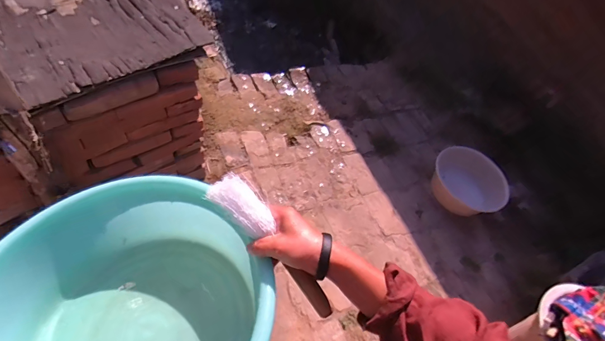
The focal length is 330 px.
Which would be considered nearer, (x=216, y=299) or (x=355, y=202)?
(x=216, y=299)

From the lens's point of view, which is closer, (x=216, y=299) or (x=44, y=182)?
(x=216, y=299)

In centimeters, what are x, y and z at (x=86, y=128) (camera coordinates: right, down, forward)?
(-56.2, -10.8, 87.0)

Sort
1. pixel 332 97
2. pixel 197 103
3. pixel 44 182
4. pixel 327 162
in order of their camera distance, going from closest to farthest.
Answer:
pixel 44 182
pixel 197 103
pixel 327 162
pixel 332 97

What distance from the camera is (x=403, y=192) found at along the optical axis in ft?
5.39

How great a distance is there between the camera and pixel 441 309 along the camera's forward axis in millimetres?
355

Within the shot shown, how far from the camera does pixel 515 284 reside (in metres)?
1.43

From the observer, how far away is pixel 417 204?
1.70m

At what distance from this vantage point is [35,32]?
2.935 feet

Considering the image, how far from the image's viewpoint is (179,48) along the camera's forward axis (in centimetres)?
89.8

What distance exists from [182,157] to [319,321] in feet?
2.61

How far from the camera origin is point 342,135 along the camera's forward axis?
5.714 ft

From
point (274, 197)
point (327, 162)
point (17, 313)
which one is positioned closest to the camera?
point (17, 313)

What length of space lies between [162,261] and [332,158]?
118.1cm

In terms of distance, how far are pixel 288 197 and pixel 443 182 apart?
0.76 meters

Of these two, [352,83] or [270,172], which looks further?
[352,83]

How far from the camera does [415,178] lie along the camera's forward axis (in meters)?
1.68

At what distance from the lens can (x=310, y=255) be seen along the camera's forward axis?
15.49 inches

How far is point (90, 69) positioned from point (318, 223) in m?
0.99

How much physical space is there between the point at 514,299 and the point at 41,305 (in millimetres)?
1623

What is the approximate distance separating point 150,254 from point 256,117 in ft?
4.00

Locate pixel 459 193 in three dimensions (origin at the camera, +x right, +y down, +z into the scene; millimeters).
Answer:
(736, 109, 1569)

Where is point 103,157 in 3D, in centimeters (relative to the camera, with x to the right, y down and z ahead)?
(-58.8, -3.7, 98.8)
